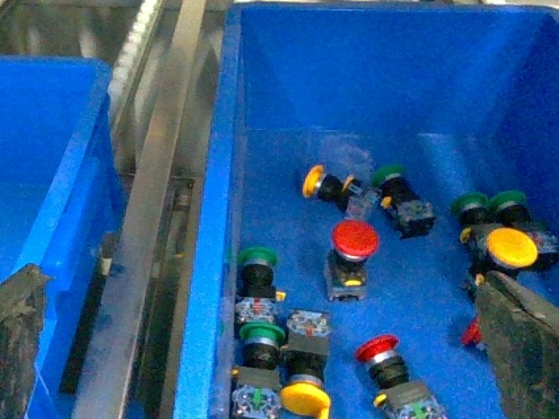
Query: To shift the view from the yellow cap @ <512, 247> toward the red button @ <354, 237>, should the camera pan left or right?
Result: left
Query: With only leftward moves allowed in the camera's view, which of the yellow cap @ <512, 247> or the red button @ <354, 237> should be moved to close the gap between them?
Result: the yellow cap
